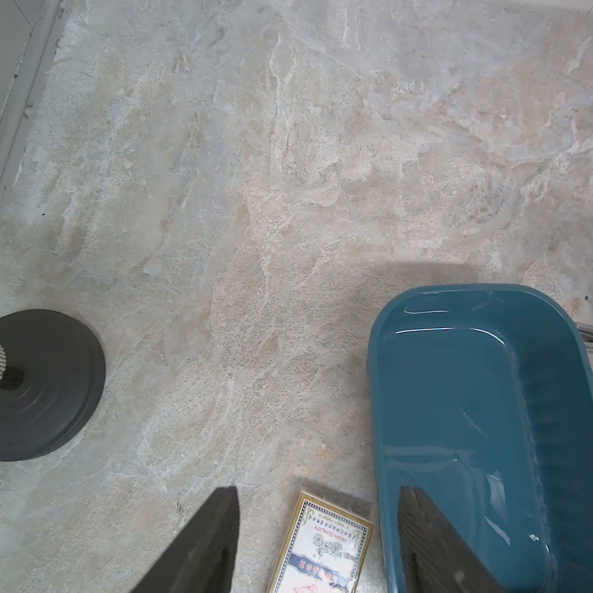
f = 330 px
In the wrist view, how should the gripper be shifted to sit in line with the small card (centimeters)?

right 0.5 centimetres, down 15.8 centimetres

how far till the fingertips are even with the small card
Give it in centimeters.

8.2 centimetres

